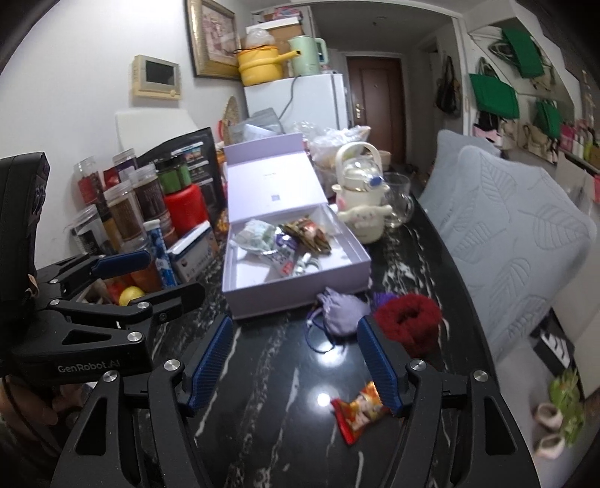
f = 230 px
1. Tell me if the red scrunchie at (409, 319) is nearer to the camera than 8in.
no
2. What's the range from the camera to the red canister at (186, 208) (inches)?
Looking through the camera, the red canister at (186, 208) is about 17.7in away.
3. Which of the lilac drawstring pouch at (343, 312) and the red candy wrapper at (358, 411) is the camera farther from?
Seen from the camera, of the lilac drawstring pouch at (343, 312) and the red candy wrapper at (358, 411) the further one is the lilac drawstring pouch.
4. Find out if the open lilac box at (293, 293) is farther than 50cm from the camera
no
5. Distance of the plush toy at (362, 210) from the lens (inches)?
Looking through the camera, the plush toy at (362, 210) is about 15.3in away.
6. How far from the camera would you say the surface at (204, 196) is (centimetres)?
The estimated depth of the surface at (204, 196) from the camera is 55.4cm.
